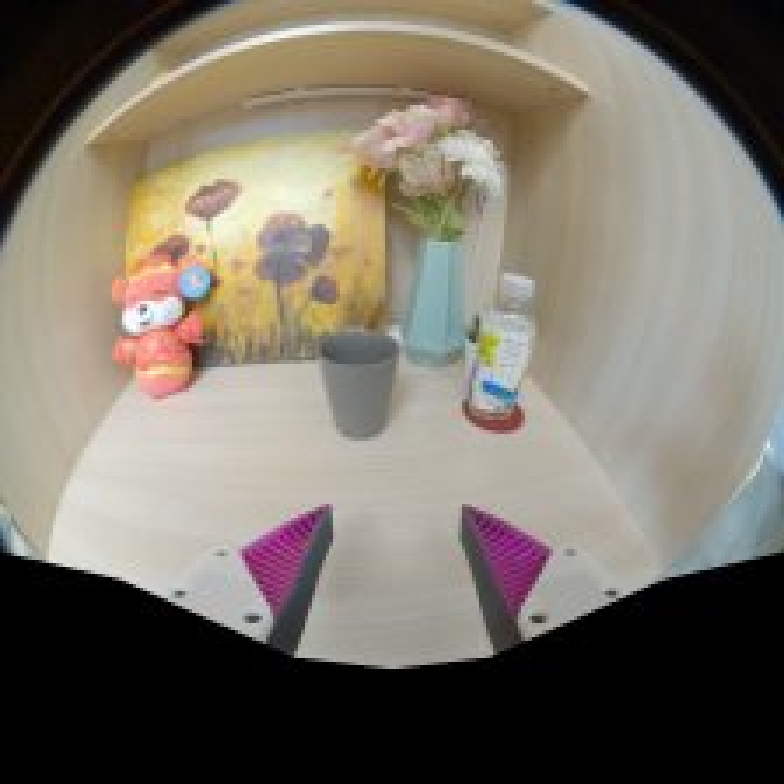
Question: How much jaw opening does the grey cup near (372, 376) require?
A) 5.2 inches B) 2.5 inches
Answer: B

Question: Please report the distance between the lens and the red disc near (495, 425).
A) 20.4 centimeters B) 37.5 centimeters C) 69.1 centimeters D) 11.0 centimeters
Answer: B

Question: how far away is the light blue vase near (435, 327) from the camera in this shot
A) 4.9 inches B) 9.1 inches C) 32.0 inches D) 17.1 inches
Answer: D

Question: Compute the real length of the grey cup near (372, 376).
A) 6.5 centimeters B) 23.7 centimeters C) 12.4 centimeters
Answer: C

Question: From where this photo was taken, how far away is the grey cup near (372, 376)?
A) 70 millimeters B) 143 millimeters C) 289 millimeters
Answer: C

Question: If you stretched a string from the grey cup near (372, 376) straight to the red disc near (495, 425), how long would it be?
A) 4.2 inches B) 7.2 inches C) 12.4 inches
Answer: B

